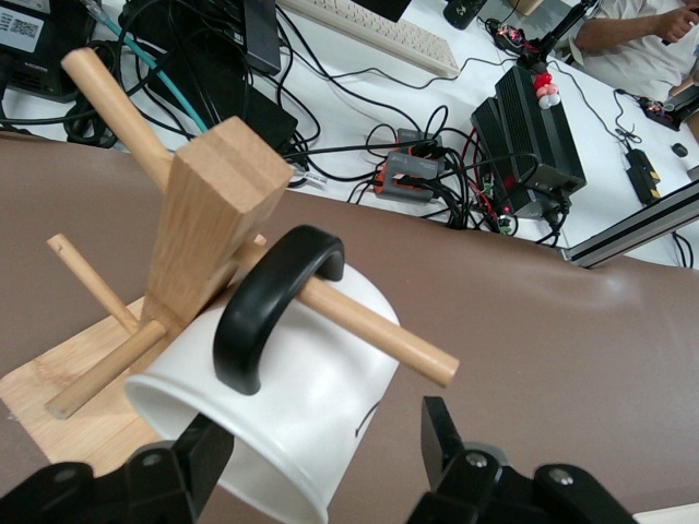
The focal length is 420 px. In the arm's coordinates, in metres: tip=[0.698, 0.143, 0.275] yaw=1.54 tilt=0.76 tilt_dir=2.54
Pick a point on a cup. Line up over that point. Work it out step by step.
Cup: pixel (299, 430)
Spot straight below the gripper: (326, 426)
Gap right in the picture ≈ -0.018 m
Gap up in the picture ≈ -0.006 m
Picture right, in the arm's axes = (cos(yaw), sin(yaw)) = (cos(1.54), sin(1.54)) = (0.031, 1.000)
Picture up, in the arm's axes = (-sin(yaw), cos(yaw)) = (-1.000, 0.031)
Move = gap right × picture right + gap up × picture up = -0.018 × (0.031, 1.000) + (-0.006) × (-1.000, 0.031) = (0.005, -0.018) m
Target = tip + move = (0.698, 0.143) + (0.005, -0.018) = (0.703, 0.125) m
Length of the move = √(0.005² + (-0.018)²) = 0.019 m
Lined up to begin with (within 0.02 m)? 0.019 < 0.02, so yes
